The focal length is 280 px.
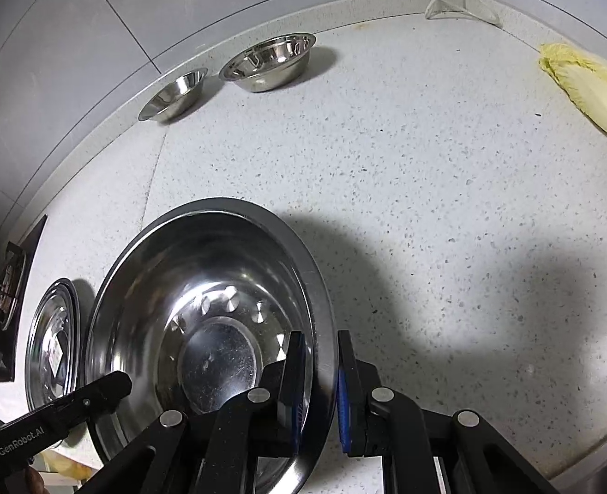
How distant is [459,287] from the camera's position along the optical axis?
0.138 metres

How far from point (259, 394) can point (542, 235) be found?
17.9cm

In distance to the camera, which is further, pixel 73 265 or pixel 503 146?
pixel 73 265

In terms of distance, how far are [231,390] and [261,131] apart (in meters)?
0.229

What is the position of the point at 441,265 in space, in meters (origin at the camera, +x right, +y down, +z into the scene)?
(0.079, 0.009, 0.148)

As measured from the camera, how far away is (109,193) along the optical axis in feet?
1.139

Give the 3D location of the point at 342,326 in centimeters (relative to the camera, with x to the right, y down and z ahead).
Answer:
(2.1, 4.4, 15.2)

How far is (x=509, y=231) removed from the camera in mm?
140

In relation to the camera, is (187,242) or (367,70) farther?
(367,70)

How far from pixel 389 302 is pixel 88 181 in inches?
22.47

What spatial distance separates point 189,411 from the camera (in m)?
0.154

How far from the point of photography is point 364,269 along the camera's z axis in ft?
0.535

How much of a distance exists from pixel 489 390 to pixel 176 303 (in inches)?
8.17

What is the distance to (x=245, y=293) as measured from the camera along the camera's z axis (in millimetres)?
177

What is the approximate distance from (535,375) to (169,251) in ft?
0.790

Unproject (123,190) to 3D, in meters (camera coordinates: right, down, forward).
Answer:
(-0.247, -0.081, 0.328)

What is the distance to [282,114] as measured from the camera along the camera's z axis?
0.866ft

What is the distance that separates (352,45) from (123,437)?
47.0cm

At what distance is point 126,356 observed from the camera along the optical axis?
17.5 centimetres

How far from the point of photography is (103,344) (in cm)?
16.9

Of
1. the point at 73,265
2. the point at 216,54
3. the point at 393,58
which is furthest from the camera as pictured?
the point at 216,54

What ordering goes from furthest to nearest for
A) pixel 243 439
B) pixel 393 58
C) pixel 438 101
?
pixel 393 58
pixel 438 101
pixel 243 439

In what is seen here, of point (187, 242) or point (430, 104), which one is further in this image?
point (430, 104)
